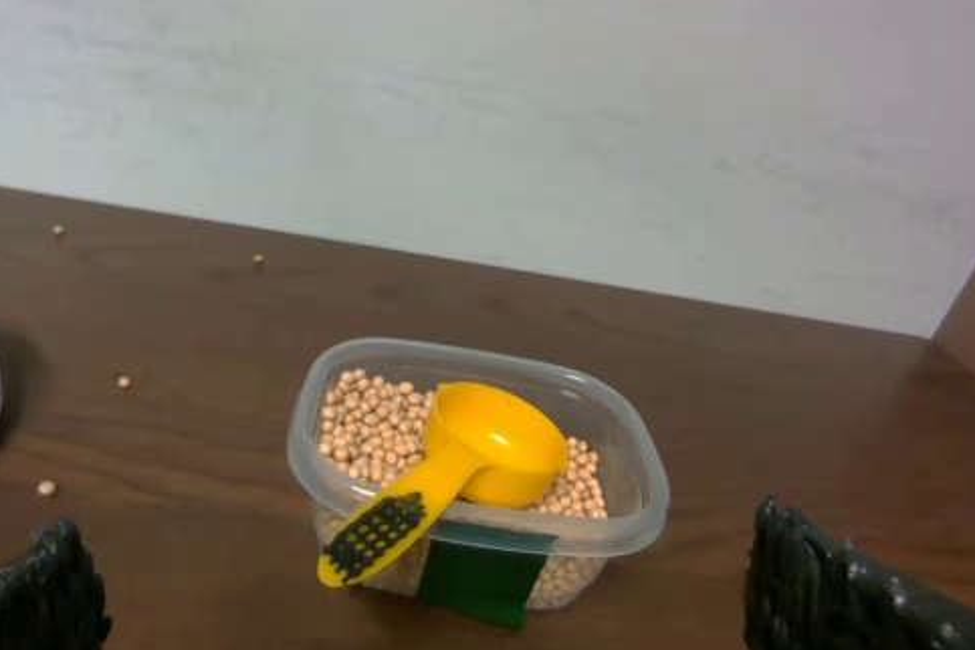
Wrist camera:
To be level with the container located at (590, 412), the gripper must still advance 21.4 centimeters.
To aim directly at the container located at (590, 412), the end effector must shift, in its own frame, down.
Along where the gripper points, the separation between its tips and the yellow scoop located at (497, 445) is 17.4 centimeters.
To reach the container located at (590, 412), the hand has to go right.
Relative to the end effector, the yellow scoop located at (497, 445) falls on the right.
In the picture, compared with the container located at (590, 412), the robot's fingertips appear lower.
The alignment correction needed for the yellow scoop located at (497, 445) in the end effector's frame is 3.8 centimeters to the right and 8.6 centimeters down.
